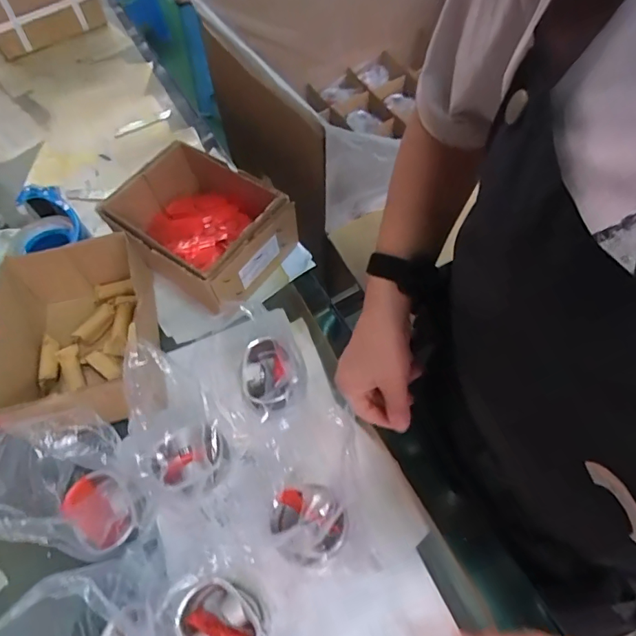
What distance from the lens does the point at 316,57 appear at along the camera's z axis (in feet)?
3.046

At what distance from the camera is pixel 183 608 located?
39.0 cm

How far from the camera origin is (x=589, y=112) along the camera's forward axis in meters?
0.182

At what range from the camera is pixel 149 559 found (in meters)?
0.433

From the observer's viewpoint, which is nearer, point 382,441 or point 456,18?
point 456,18

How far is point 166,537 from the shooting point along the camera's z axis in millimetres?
448

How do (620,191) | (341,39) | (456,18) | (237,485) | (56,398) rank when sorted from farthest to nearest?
(341,39)
(237,485)
(56,398)
(456,18)
(620,191)

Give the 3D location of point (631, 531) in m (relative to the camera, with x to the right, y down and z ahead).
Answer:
(0.155, 0.105, 0.227)

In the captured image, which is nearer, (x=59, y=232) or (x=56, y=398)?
(x=56, y=398)

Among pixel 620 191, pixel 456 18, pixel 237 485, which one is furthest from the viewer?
pixel 237 485

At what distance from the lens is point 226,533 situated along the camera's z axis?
46.2cm

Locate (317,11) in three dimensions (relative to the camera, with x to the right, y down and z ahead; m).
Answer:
(-0.001, -0.559, 0.837)

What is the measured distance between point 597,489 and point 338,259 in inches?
25.67

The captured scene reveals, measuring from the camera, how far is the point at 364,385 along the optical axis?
43.1 centimetres

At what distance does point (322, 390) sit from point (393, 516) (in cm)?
14.9

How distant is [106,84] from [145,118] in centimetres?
12.9

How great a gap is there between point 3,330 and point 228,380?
0.257 meters

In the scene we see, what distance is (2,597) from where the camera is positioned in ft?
1.455

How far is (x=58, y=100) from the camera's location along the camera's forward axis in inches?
32.90

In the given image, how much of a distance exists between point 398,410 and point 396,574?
0.507 feet

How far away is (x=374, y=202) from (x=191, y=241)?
11.41 inches

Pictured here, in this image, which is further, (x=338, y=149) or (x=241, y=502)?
(x=338, y=149)

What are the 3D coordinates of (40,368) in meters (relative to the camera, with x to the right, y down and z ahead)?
(-0.325, 0.059, 0.539)
